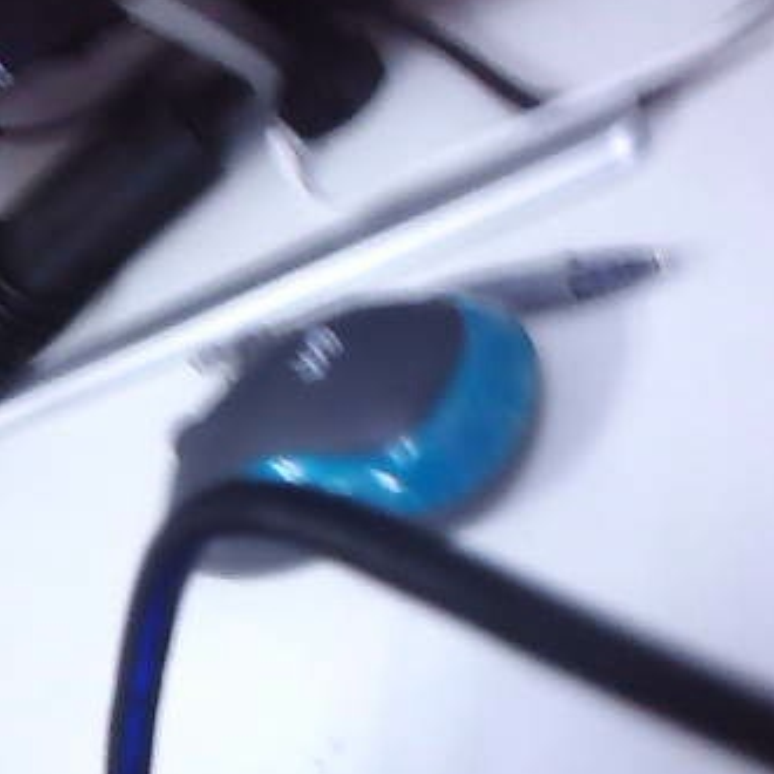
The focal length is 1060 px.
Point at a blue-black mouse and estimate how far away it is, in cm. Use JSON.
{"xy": [395, 406], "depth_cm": 20.5}
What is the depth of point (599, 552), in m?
0.19
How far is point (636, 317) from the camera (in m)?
0.22
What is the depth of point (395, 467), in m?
0.20
